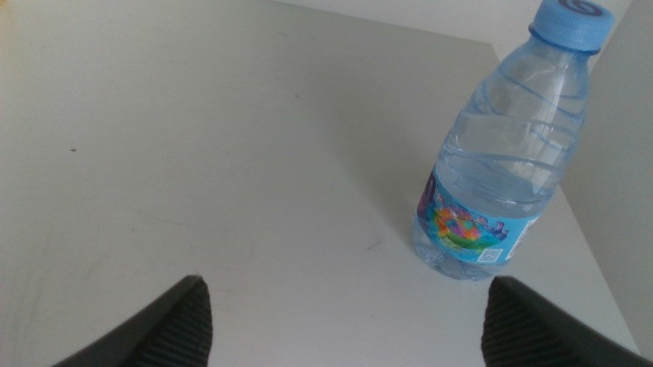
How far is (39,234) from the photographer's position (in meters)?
0.261

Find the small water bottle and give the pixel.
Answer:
(501,153)

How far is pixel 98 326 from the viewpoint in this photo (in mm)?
229

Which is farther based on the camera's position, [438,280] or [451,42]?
[451,42]

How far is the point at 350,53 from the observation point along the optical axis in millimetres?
506

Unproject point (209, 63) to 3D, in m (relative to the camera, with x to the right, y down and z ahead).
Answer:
(-0.110, -0.111, 0.434)

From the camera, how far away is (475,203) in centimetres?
24.7

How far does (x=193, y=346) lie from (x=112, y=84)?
1.101 feet

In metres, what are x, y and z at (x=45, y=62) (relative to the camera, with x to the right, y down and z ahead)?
(-0.233, -0.099, 0.385)

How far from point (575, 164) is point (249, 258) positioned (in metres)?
0.507

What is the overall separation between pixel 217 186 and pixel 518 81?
0.198 meters

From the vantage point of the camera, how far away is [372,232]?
0.311 m

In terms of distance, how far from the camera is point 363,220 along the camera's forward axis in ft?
1.041

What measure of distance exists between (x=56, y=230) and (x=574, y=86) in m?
0.283

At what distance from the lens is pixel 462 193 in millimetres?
250

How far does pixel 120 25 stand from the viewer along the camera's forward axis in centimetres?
45.5

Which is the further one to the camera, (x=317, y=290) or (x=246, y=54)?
(x=246, y=54)

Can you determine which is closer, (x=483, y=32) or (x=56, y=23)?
(x=56, y=23)
